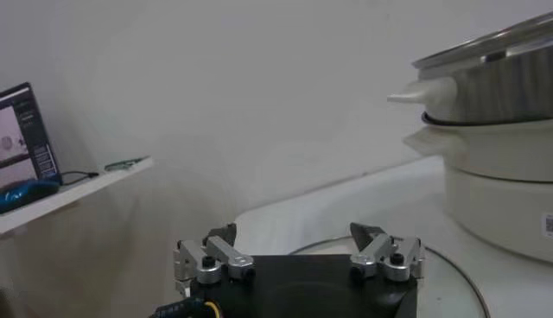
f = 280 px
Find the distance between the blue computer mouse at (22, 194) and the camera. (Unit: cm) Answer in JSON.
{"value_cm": 43.6}
